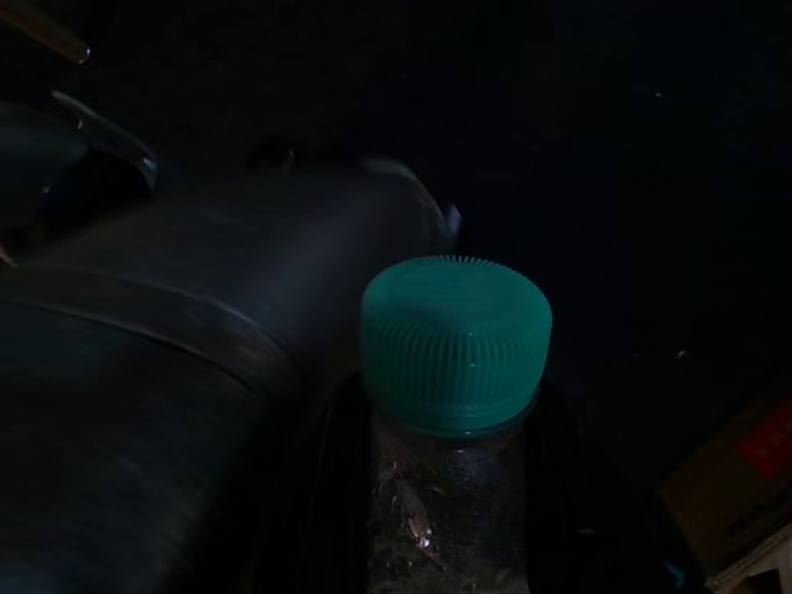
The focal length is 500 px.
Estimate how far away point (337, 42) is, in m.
0.59
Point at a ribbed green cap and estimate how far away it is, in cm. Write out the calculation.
Position in the image: (456, 340)
Edges: (360, 339), (546, 357)
Size in the image = √((546 - 360)² + (357 - 339)²) = 187 px
Physical size ≈ 2.9 cm
Distance = focal length · physical size / size in the image = 500 · 2.9 / 187 = 7.8 cm
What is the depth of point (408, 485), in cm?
8.3
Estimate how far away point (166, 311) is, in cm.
10.7
